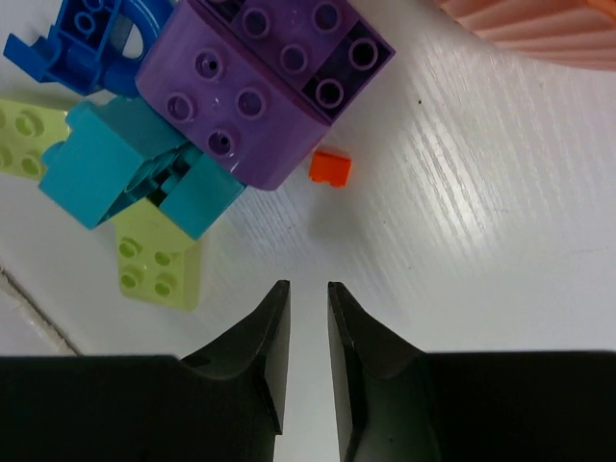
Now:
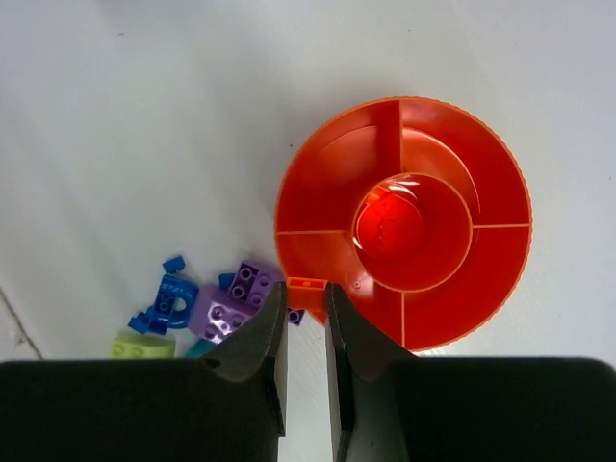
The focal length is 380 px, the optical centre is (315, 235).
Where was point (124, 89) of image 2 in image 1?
out of view
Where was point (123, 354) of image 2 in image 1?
[3, 124]
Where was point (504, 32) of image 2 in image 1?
out of view
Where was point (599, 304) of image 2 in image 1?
out of view
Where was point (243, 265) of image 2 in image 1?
out of view
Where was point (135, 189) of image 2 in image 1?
out of view
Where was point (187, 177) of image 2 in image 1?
out of view
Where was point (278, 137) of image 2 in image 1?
out of view
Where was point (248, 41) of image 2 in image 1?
out of view
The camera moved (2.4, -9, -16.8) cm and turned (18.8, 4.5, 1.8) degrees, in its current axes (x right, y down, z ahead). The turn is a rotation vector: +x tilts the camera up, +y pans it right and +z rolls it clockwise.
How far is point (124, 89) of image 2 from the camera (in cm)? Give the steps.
In image 1: out of view, so can't triangulate
Depth by eye ≈ 30.7 cm
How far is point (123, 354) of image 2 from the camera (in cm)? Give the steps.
In image 1: (3, 124)
Lens distortion: small
Corrected for the turn = (3, 124) rotated by (-18.8, -4.5, -1.8) degrees = (-39, 259)
Disparity in x = -39 - 123 = -162 px
Pixels from centre = -39 - 315 = -354 px
Depth = (focal length · move right - pixels from centre · move ahead) / disparity = (380 · 2.4 - (-354) · (-16.8)) / (-162) = (912 - 5947.2) / (-162) = -5035.2 / (-162) = 31.1 cm
